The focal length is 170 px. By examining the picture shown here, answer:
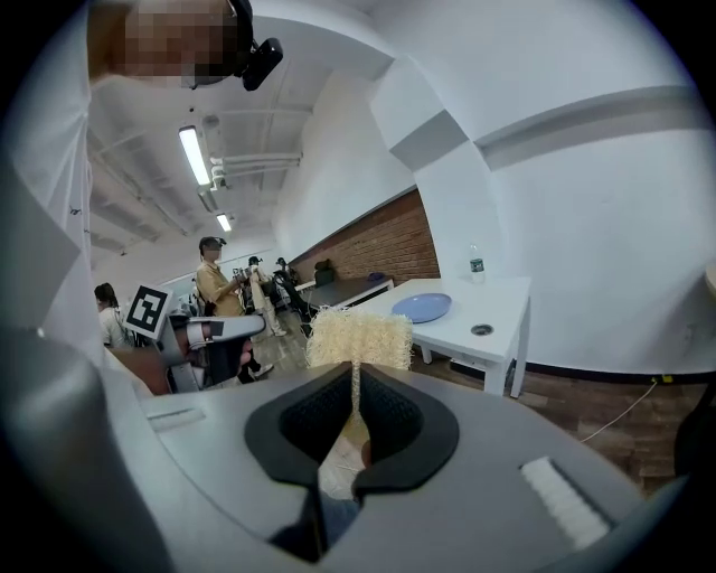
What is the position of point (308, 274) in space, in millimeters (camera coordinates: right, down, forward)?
(-1168, -61, 3761)

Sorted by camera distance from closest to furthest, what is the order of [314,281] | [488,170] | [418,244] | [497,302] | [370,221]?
1. [497,302]
2. [488,170]
3. [418,244]
4. [370,221]
5. [314,281]

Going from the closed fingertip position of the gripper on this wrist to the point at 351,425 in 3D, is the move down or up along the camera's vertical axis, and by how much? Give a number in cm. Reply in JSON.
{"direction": "down", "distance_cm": 5.6}

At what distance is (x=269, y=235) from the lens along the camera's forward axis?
15.438ft

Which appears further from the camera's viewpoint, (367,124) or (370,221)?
(370,221)

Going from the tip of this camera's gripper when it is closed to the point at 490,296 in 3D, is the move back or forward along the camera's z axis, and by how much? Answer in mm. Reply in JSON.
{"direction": "forward", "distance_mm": 485}

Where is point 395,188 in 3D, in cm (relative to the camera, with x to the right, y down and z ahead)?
(26.6, -65.6, 115.1)

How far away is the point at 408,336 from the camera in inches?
4.61

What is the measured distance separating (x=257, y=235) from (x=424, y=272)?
4918mm

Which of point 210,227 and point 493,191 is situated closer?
point 493,191

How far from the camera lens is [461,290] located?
76.1cm

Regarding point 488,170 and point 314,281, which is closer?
point 488,170

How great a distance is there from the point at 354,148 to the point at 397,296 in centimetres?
134.8

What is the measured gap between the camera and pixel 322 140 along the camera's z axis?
1.633 meters

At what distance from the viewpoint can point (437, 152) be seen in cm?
75.2

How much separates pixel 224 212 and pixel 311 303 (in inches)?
143.63

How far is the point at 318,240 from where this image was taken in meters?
2.505

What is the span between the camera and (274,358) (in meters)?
2.023

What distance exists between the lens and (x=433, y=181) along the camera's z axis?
0.859 meters

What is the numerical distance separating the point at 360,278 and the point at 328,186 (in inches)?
46.45

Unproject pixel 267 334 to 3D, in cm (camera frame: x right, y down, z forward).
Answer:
(-178.8, 111.0, 298.0)

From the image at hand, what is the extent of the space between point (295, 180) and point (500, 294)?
3.104 metres

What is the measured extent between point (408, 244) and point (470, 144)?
873 mm

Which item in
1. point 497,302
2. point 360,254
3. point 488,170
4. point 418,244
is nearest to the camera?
point 497,302

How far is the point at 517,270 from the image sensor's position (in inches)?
25.46

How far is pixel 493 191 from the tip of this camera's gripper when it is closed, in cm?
95.9

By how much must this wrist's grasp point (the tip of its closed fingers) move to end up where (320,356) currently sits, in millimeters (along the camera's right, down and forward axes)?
(-22, 7, 13)
